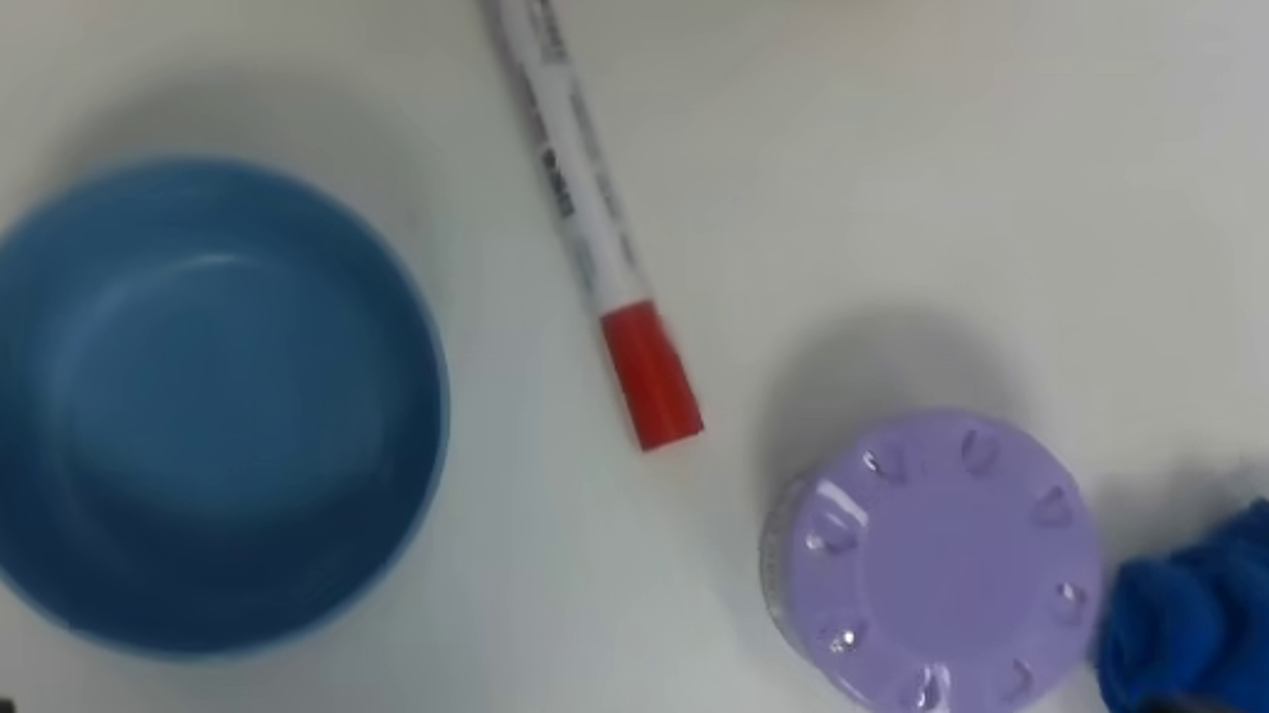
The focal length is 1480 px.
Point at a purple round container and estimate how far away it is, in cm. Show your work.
Pixel: (930, 566)
Edge pixels: (814, 660), (1073, 482)
Size in the image = √((1073 - 814)² + (660 - 482)²) = 314 px
True size ≈ 7.6 cm
Distance from the camera = focal length × true size / size in the image = 1480 × 7.6 / 314 = 35.8 cm
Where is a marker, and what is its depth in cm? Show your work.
Pixel: (665, 409)
Edge pixels: (551, 194), (609, 173)
Size in the image = √((609 - 551)² + (194 - 173)²) = 62 px
True size ≈ 1.6 cm
Distance from the camera = focal length × true size / size in the image = 1480 × 1.6 / 62 = 38.2 cm
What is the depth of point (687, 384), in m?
0.375
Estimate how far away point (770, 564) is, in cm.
37.1
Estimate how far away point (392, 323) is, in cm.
35.4
